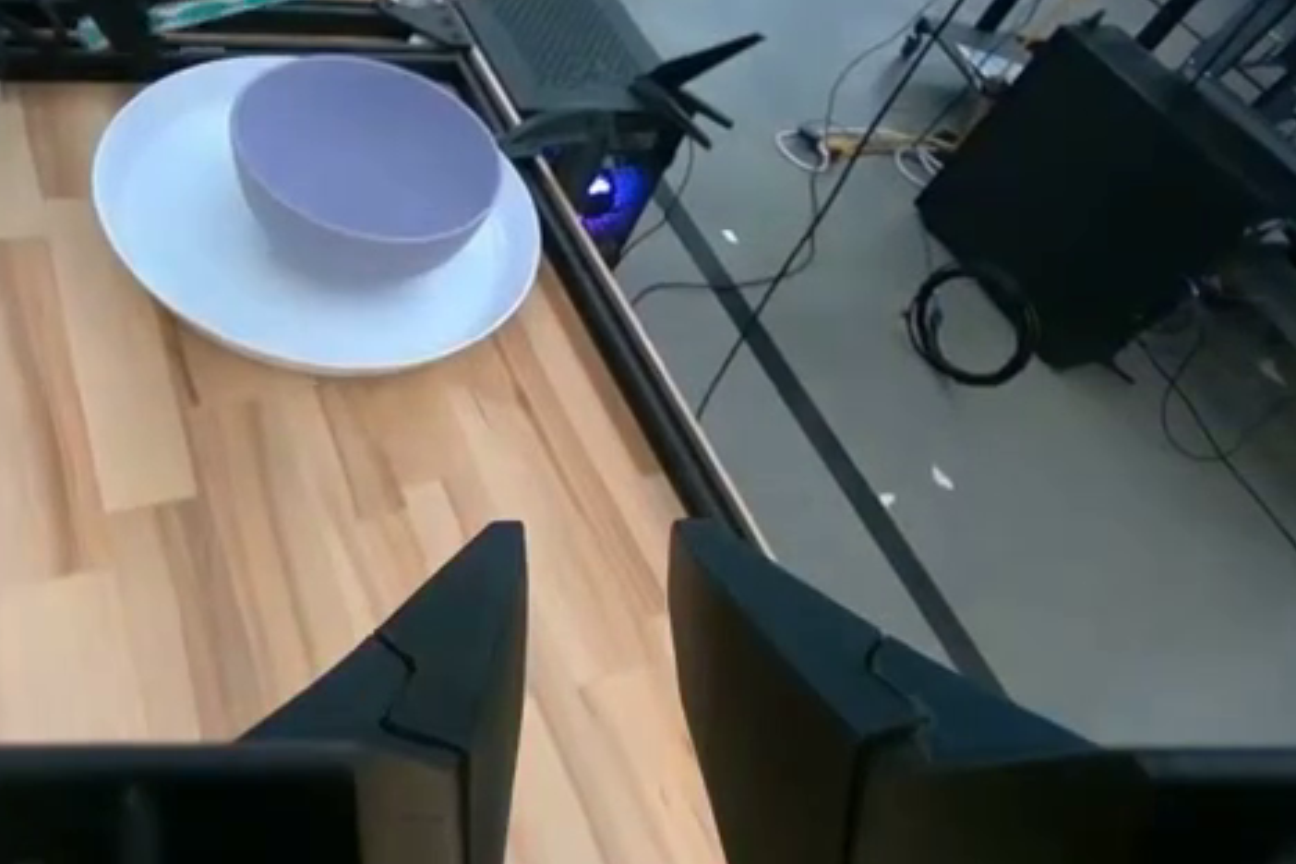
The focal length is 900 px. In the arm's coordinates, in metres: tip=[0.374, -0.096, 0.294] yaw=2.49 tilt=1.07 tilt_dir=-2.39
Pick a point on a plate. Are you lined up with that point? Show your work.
Plate: at (314, 325)
Going straight down, the gripper lands: below the image
Gap right in the image ≈ -0.048 m
Gap up in the image ≈ 0.288 m
Image right, in the arm's axes = (cos(yaw), sin(yaw)) = (cos(2.49), sin(2.49)) = (-0.795, 0.606)
Image up, in the arm's axes = (-sin(yaw), cos(yaw)) = (-0.606, -0.795)
Move = gap right · image right + gap up · image up = -0.048 · (-0.795, 0.606) + 0.288 · (-0.606, -0.795) = (-0.136, -0.258) m
Goal = tip + move = (0.374, -0.096) + (-0.136, -0.258) = (0.238, -0.354) m
Distance to move = √((-0.136)² + (-0.258)²) = 0.292 m
Lined up (within 0.02 m)? 0.292 ≥ 0.02, so no
